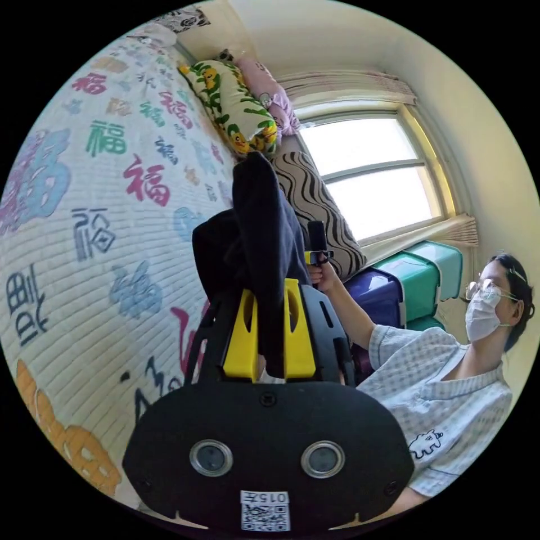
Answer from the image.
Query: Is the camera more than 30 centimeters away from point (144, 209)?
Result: No
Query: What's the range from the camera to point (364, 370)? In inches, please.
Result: I'd say 30.5 inches.
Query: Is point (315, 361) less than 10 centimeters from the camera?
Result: Yes
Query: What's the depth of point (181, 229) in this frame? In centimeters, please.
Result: About 27.4 centimeters from the camera.
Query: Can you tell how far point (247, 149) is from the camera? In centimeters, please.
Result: About 82.7 centimeters.
